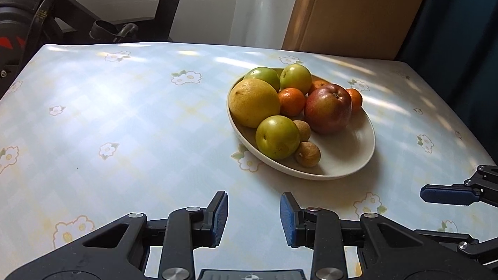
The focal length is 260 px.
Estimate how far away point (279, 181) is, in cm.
27.4
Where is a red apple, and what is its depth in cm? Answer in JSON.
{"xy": [328, 105], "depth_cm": 29.5}
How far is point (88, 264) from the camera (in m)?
0.06
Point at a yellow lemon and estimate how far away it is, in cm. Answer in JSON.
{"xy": [252, 100], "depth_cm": 27.6}
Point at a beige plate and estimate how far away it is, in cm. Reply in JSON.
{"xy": [347, 150], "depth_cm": 32.0}
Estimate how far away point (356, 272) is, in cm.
20.0
